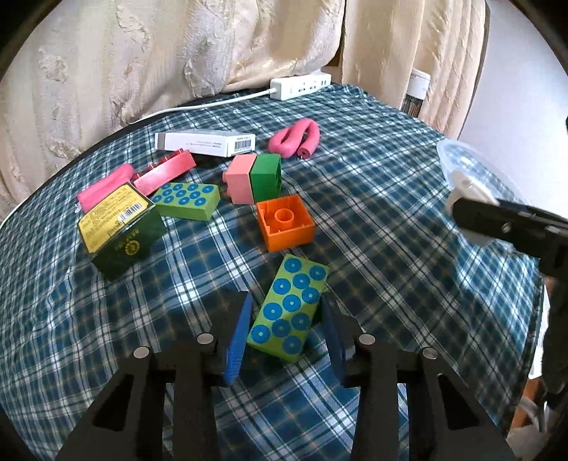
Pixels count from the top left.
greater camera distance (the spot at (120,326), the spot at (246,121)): The spot at (246,121)
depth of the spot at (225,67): 301 mm
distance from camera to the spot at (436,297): 131 mm
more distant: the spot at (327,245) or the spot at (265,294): The spot at (327,245)
